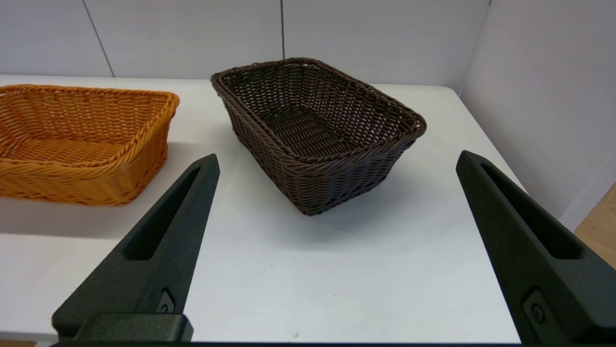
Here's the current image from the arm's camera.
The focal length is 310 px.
Which has the larger depth value, point (234,136) or point (191,13)? Answer: point (191,13)
How far does point (255,50) lie from the point of view of this shot? Answer: 25.8 in
For the log: distance between point (255,50) and point (372,37)? Answer: 9.5 in
